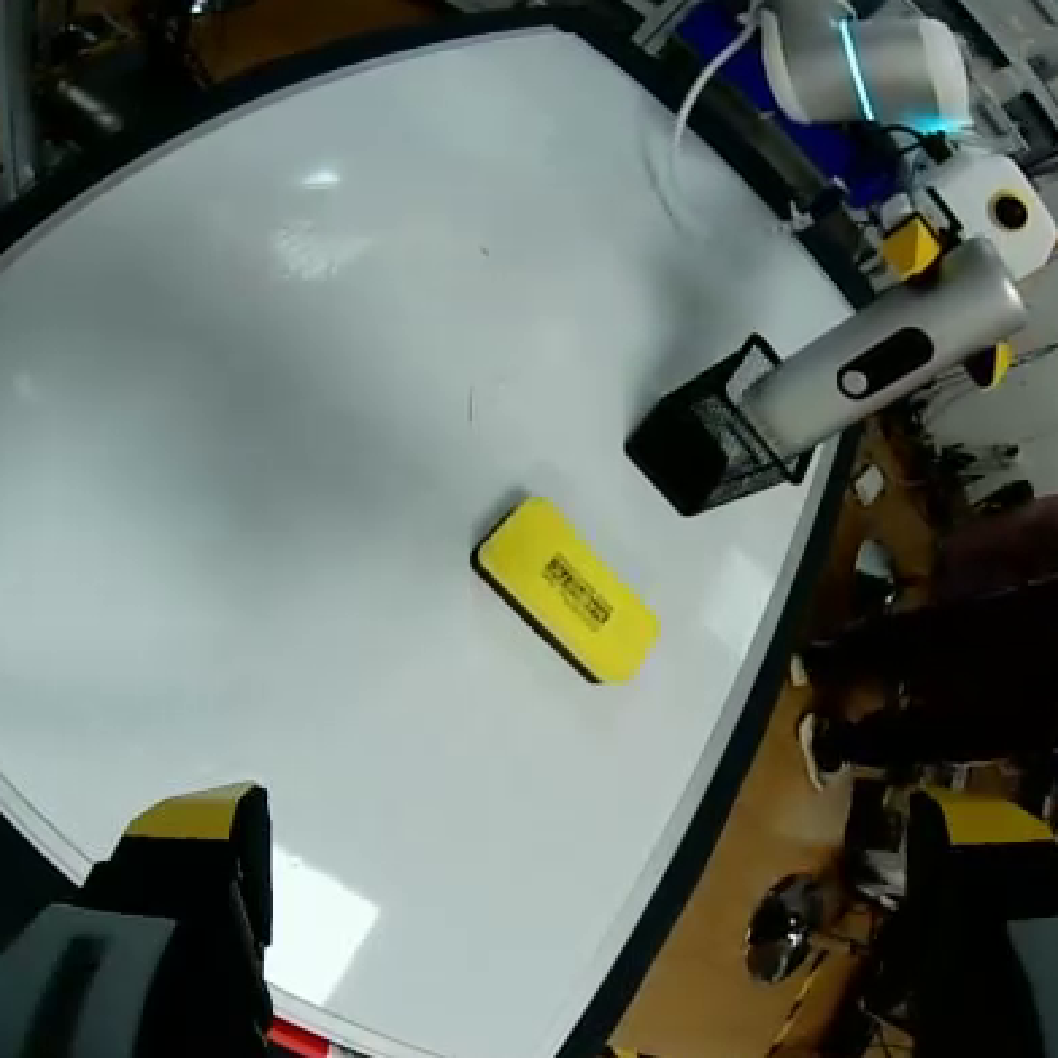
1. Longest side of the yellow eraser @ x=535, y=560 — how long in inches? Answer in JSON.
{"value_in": 4.3}
